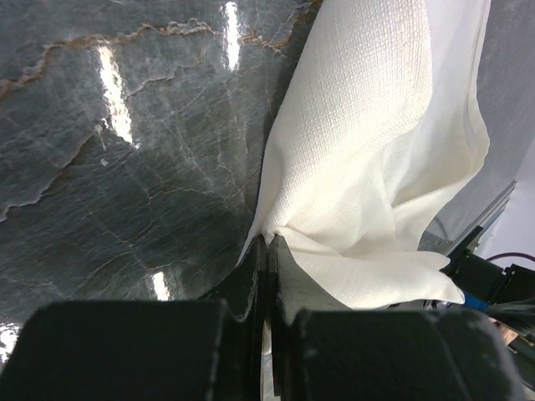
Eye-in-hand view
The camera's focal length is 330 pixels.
Along the tool axis, the cloth @ (378, 137) sits beyond the tool tip by 3 centimetres.
Measured sideways from the fingers, the position of the cloth @ (378, 137) is 5 centimetres to the right.
